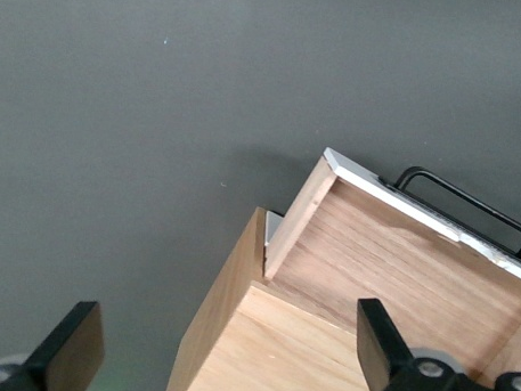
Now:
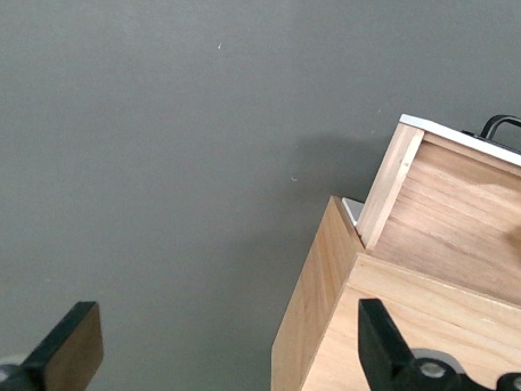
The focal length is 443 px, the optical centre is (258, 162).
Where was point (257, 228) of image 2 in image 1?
[181, 226]
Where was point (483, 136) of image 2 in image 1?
[397, 186]
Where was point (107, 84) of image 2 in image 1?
[46, 61]
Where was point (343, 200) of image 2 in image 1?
[267, 213]
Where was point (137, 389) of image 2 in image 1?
hidden
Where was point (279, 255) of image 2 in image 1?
[200, 255]
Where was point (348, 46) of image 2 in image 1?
[295, 62]
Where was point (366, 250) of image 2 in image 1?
[264, 277]
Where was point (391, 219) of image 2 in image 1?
[299, 247]
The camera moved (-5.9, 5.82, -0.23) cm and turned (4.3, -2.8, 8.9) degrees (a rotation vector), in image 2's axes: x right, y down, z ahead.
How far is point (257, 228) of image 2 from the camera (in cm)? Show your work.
Same point in image 1: (181, 226)
Lens distortion: small
Without the rotation = (181, 226) rotated by (-4.3, 2.8, -8.9) degrees = (216, 269)
Shift in x = 216 - 257 = -41 px
Pixels from centre = 216 - 258 = -42 px
Depth = (focal length × move right - pixels from centre × move ahead) / shift = (443 × (-5.9) - (-42) × (-0.23)) / (-41) = (-2613.7 - 9.66) / (-41) = -2623.36 / (-41) = 64.0 cm
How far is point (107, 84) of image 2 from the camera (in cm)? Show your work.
Same point in image 1: (46, 61)
Lens distortion: small
Without the rotation = (46, 61) rotated by (-4.3, 2.8, -8.9) degrees = (64, 128)
Shift in y = 128 - 84 = 44 px
Pixels from centre = 128 - 162 = -34 px
Depth = (focal length × move down - pixels from centre × move ahead) / shift = (443 × 5.82 - (-34) × (-0.23)) / 44 = (2578.26 - 7.82) / 44 = 2570.44 / 44 = 58.4 cm
